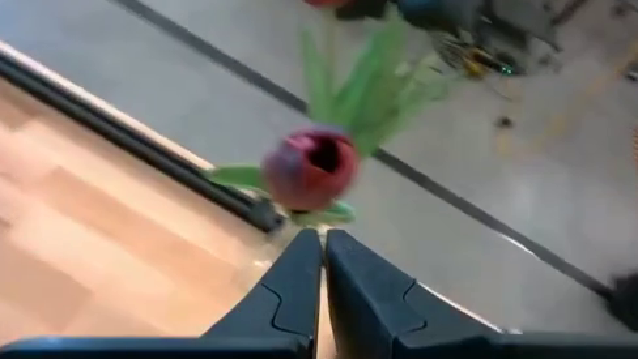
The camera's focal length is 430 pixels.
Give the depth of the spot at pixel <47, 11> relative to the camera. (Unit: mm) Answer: Approximately 1542 mm.
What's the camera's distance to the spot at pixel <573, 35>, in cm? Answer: Somewhere near 317.2 cm.
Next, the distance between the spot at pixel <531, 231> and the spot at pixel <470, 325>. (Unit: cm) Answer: Around 209.9 cm.
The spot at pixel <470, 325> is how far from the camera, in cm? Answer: Roughly 6.3 cm from the viewpoint.
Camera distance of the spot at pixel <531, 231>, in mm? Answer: About 1941 mm.
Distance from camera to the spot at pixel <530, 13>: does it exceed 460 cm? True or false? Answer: false
